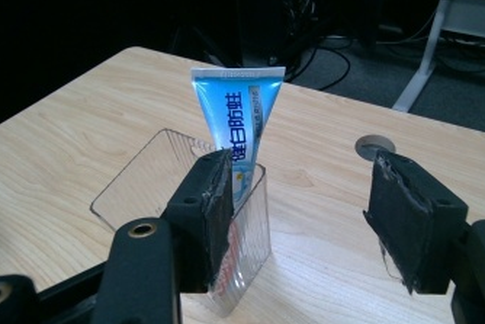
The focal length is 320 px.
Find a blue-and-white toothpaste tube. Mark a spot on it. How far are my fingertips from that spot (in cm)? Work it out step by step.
Where the fingertips would meet: at (301, 182), depth ≈ 11.2 cm
Blue-and-white toothpaste tube: at (237, 92), depth ≈ 19.4 cm
Forward = object depth - fingertip depth = 19.4 - 11.2 = 8.2 cm
Right of the fingertips ≈ -3.3 cm
Down from the fingertips ≈ -5.0 cm
Distance = √(forward² + right² + down²) = √(8.2² + (-3.3)² + (-5.0)²) = 10.2 cm
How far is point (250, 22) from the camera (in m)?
1.589
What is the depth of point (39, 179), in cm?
41.0
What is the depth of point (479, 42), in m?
1.690
